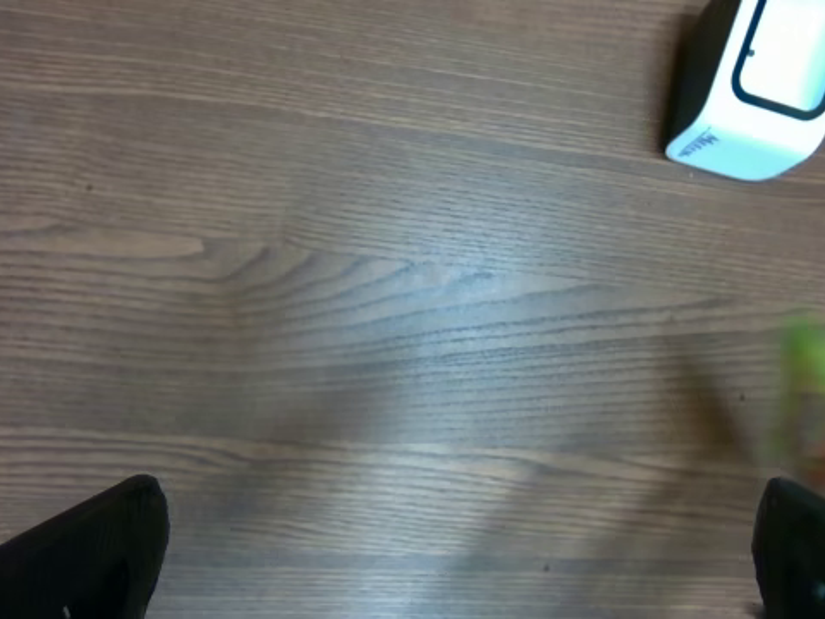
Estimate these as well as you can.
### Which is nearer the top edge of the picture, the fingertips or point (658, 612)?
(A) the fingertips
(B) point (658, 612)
A

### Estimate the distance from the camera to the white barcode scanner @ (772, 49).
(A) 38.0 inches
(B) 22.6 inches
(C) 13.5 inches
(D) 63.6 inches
C

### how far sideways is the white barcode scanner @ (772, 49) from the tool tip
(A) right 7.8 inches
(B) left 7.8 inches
A

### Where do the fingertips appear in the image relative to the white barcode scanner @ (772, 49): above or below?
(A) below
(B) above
A

